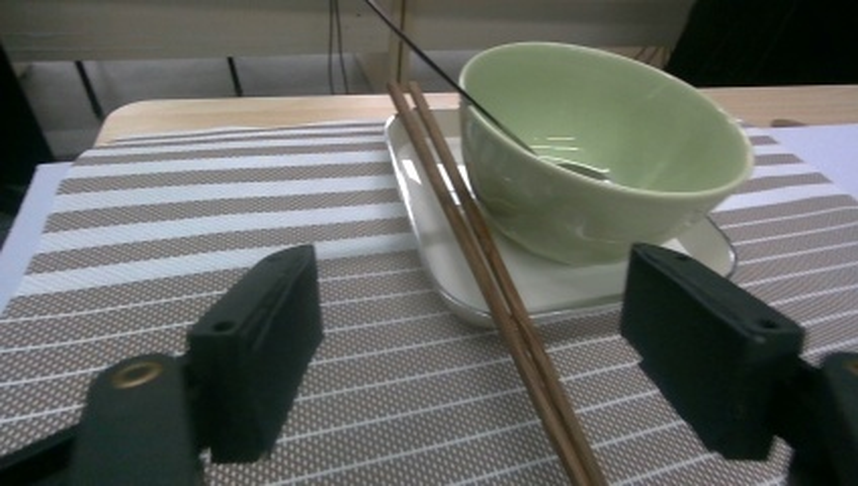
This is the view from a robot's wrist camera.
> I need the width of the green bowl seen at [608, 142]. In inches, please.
4.5 inches
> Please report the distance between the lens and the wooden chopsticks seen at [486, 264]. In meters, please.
0.181 meters
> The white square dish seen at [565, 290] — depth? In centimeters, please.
19.3 centimeters
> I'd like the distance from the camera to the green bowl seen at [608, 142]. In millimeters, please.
238 millimeters
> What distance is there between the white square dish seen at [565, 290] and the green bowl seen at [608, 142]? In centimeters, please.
9.5 centimeters
